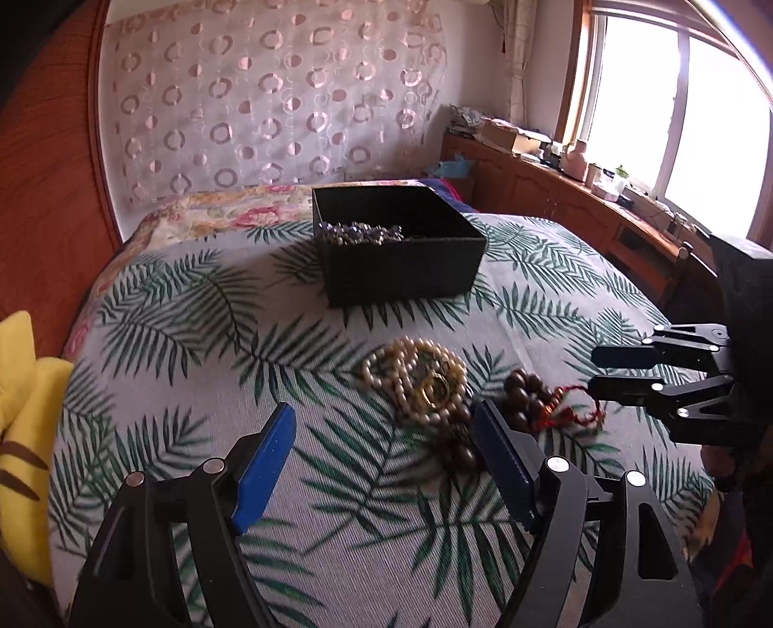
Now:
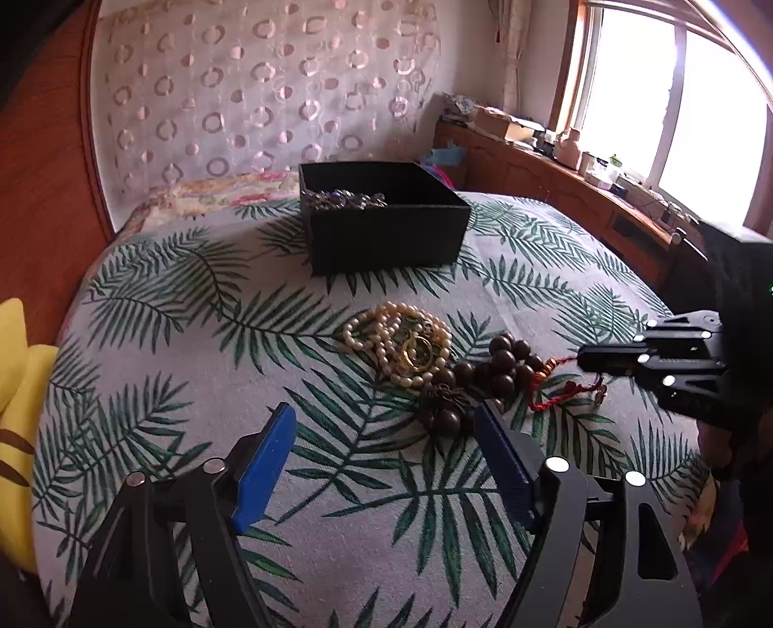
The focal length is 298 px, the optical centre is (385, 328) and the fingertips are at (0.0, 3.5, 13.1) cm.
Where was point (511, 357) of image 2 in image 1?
[525, 394]
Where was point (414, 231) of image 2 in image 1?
[430, 264]
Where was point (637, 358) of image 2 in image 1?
[652, 385]
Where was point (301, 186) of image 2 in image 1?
[316, 215]
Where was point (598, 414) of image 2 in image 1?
[606, 443]
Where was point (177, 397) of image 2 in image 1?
[197, 432]
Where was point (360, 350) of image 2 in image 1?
[379, 387]
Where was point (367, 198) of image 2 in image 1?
[385, 231]
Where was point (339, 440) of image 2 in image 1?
[361, 477]
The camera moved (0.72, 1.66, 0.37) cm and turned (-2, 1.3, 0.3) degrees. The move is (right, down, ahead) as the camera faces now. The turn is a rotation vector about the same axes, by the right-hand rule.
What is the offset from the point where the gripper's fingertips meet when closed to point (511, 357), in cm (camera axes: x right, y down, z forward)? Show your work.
In image 1: (525, 394)
Lens distortion: too large to triangulate
Depth ≈ 15.5 cm
Right of the camera ≈ 7.0 cm
Down from the camera ≈ 1.6 cm
Offset = (right, down, depth) − fingertips = (7.0, 1.6, 15.5) − (0.0, 3.5, 13.1) = (7.0, -1.9, 2.4) cm
Between the fingers? no
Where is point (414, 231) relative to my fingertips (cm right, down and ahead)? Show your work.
In image 1: (430, 264)
Lens distortion: too large to triangulate
Depth ≈ 21.7 cm
Right of the camera ≈ 2.2 cm
Down from the camera ≈ -7.4 cm
Offset = (right, down, depth) − fingertips = (2.2, -7.4, 21.7) − (0.0, 3.5, 13.1) = (2.2, -10.9, 8.6) cm
Between the fingers? no
